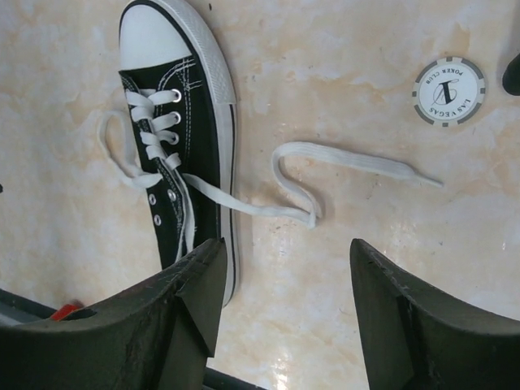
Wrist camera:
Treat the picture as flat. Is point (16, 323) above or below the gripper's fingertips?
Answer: below
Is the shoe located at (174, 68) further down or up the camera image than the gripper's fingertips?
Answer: up
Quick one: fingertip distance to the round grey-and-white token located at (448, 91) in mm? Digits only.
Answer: 138
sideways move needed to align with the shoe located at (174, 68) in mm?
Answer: 82 to the left
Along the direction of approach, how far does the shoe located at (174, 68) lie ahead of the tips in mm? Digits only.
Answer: 150
